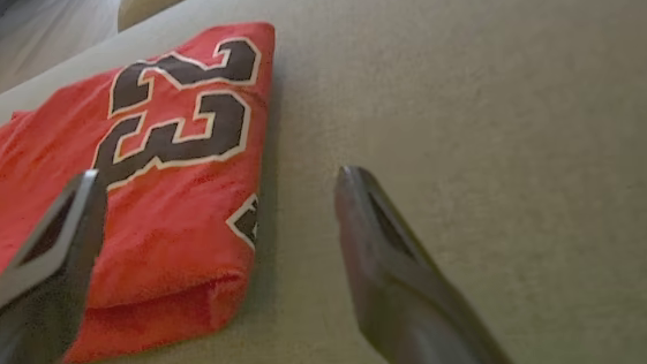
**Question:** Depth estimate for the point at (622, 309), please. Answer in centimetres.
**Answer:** about 17 centimetres

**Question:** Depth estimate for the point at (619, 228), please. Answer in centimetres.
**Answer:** about 18 centimetres

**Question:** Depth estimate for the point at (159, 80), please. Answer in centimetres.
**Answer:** about 26 centimetres

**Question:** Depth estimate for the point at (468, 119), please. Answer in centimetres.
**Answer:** about 23 centimetres

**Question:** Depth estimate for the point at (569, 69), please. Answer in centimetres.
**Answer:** about 22 centimetres

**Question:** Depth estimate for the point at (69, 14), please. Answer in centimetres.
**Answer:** about 213 centimetres

